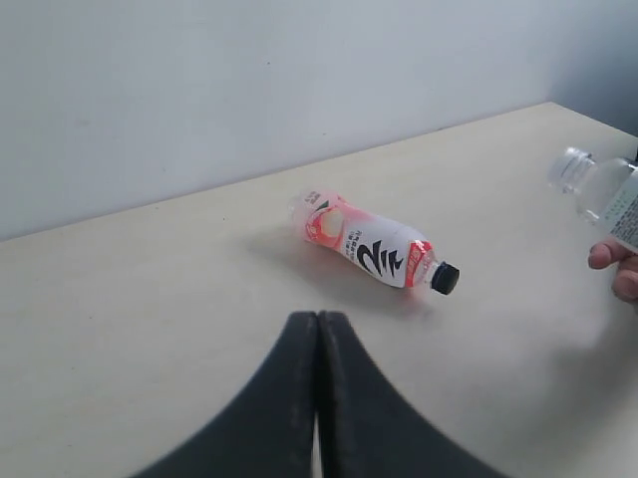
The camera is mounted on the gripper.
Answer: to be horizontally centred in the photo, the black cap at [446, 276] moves left.
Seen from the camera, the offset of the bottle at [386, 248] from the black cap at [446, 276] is 5.9 centimeters left, 2.8 centimeters up and 0.7 centimeters forward.
